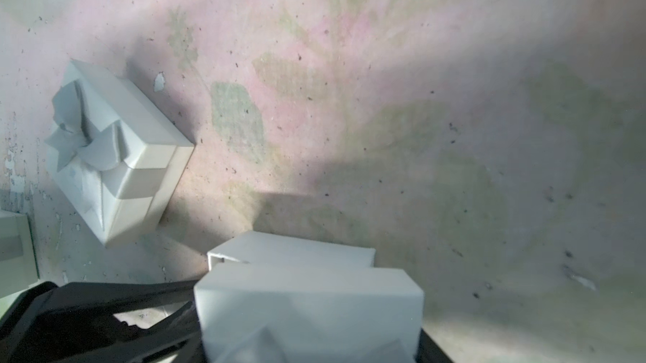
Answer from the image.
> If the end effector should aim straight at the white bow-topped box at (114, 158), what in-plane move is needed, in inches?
3.7 to the left, then 1.8 up
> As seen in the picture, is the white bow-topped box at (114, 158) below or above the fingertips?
above
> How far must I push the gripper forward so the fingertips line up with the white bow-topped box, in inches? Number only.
2.0
